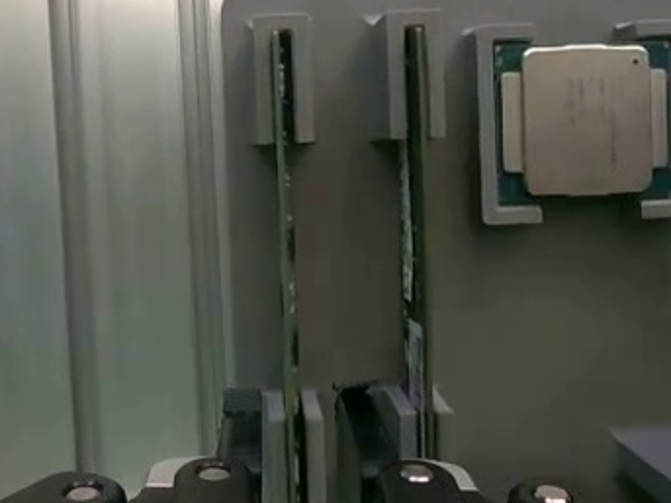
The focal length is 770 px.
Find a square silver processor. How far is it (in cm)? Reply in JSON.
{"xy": [587, 112], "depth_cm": 22.0}
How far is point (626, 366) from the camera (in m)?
0.237
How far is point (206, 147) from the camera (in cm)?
23.8
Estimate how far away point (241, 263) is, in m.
0.235
